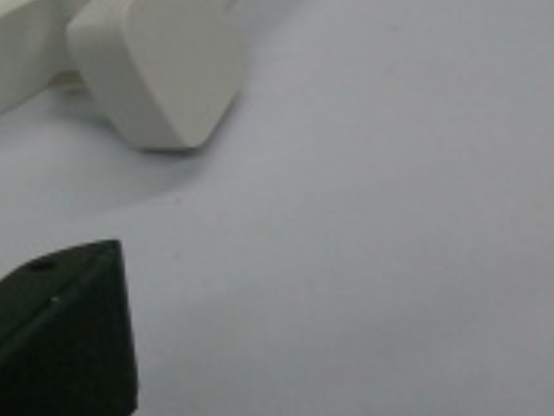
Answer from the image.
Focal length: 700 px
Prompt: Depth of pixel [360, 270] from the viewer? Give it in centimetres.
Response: 15.4

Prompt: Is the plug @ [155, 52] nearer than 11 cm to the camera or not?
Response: no

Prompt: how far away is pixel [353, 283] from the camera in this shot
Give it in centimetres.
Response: 15.2

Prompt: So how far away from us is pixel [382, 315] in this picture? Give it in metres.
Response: 0.146

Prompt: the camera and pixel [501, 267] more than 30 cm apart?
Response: no

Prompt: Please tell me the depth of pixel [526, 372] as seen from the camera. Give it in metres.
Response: 0.138

